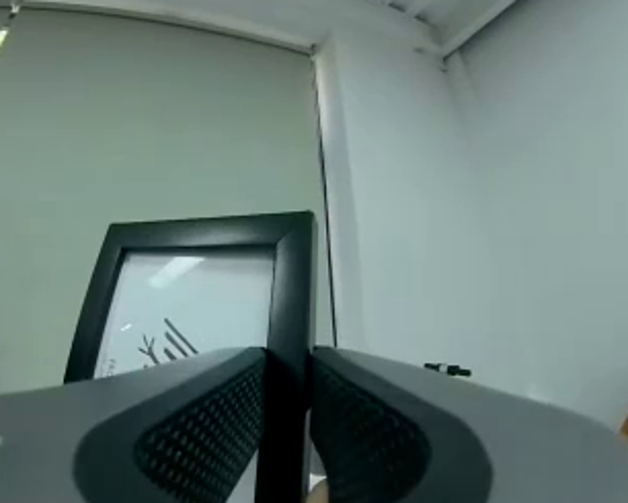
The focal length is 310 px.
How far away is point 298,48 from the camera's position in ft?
5.13

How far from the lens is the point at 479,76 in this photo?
1.70m

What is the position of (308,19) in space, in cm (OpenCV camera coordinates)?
(-0.9, -129.5, 144.4)

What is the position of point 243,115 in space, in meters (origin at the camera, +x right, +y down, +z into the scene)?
(-0.345, -0.659, 1.391)

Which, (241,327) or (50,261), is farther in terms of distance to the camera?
(50,261)

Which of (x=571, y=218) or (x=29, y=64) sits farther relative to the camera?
(x=571, y=218)

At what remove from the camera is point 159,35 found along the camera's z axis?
1234mm

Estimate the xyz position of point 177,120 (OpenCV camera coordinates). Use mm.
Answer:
(-623, -589, 1244)

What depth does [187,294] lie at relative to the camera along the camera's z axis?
0.13 m

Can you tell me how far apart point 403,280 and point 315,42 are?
1.42m

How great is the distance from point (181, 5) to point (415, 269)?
1.78 m

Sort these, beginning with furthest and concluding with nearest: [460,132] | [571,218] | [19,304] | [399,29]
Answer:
[460,132] > [399,29] > [571,218] > [19,304]

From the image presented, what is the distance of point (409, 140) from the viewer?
157.9 centimetres

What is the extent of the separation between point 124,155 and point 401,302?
1375mm

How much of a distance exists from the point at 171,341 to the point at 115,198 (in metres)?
1.25

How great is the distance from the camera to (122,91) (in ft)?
3.73

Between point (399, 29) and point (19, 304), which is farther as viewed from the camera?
point (399, 29)

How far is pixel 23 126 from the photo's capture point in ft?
3.05

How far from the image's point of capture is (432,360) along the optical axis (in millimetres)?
1437

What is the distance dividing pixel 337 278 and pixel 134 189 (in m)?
0.98

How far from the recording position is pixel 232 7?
129.1cm

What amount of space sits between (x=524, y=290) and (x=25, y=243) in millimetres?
2365

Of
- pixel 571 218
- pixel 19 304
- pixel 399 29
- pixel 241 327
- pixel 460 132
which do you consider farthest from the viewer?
pixel 460 132
